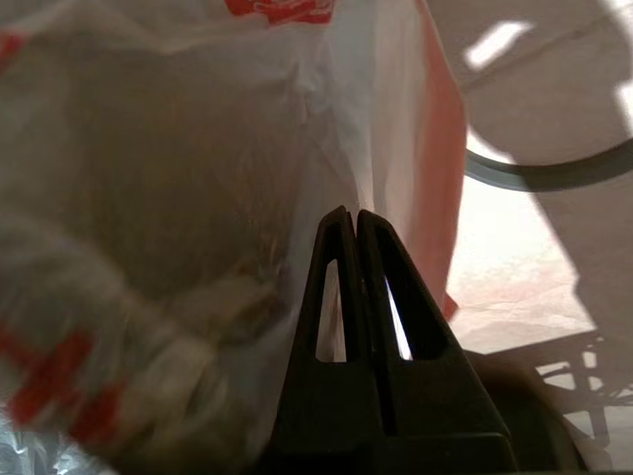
the surface at (x=602, y=451) distance from lens:
0.692m.
the surface at (x=473, y=232) distance from lens:
0.436m.
the surface at (x=594, y=124) distance from lens:
0.354m.
the surface at (x=559, y=312) distance from lens:
0.498m.
the surface at (x=546, y=129) distance from lens:
0.361m.
